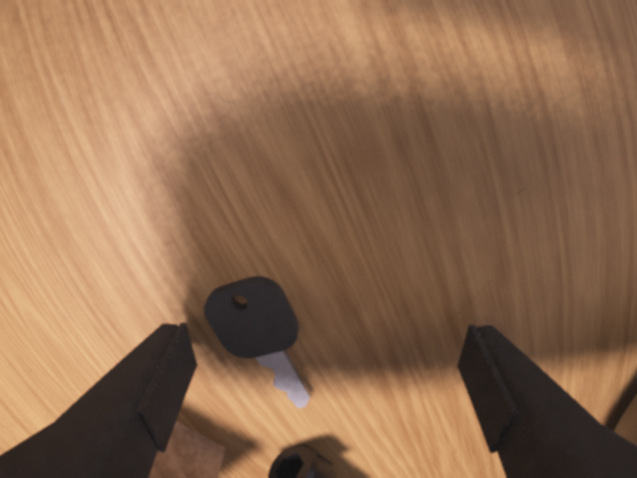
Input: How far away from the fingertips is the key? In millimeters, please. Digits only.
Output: 16
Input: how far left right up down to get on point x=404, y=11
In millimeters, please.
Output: 14 right, 68 up
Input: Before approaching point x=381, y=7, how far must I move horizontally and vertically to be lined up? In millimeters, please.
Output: 10 right, 69 up
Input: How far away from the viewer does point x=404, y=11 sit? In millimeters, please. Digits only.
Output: 56
